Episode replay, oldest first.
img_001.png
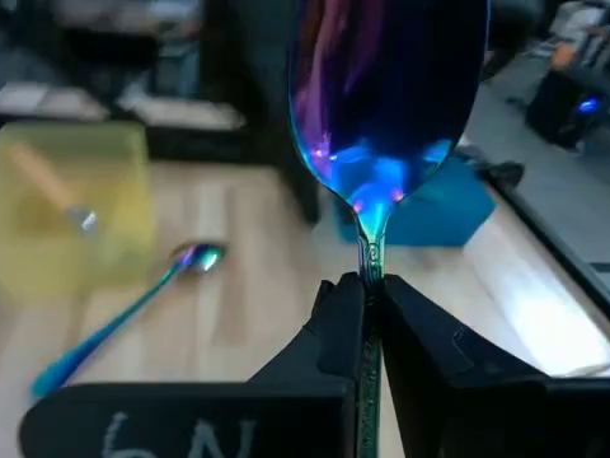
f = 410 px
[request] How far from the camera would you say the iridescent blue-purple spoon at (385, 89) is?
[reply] 10.0 centimeters
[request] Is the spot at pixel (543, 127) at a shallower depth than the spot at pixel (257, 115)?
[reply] no
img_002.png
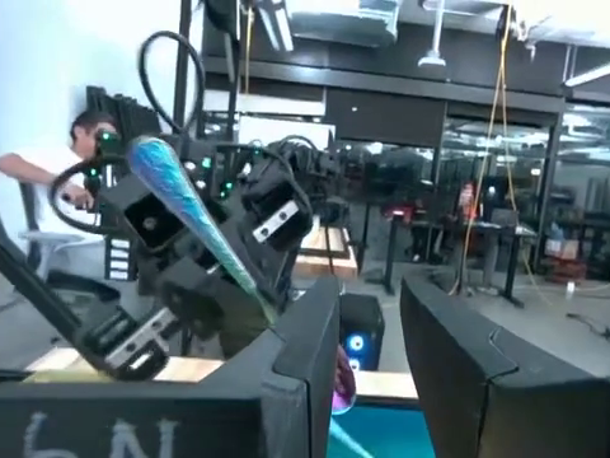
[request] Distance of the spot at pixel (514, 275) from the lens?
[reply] 423.0 centimeters
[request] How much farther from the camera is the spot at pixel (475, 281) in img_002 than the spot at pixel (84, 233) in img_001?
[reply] 392.9 centimeters
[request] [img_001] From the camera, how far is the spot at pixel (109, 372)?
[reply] 31.9 centimeters
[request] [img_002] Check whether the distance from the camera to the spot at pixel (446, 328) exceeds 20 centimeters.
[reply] no
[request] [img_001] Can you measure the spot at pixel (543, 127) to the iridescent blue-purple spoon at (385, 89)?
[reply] 369.3 centimeters
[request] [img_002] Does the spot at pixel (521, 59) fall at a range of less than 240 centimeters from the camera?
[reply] no
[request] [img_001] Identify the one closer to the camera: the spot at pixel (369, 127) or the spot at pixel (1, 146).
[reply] the spot at pixel (369, 127)
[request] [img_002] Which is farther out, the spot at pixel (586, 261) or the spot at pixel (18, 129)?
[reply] the spot at pixel (586, 261)
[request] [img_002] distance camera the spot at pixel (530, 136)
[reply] 441.4 centimeters
